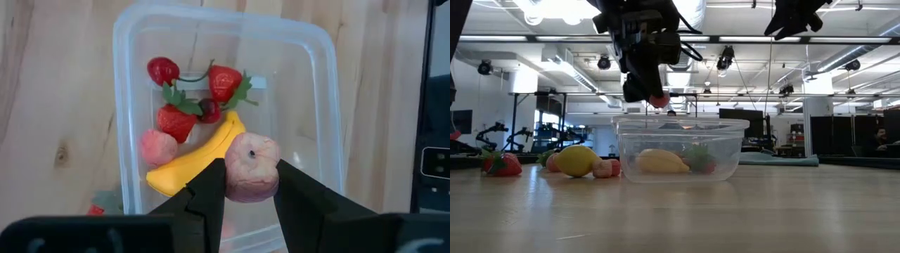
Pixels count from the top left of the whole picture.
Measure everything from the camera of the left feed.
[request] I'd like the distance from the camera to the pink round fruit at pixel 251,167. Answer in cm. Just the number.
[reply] 8.9
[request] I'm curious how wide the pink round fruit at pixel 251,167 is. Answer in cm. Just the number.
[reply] 2.1
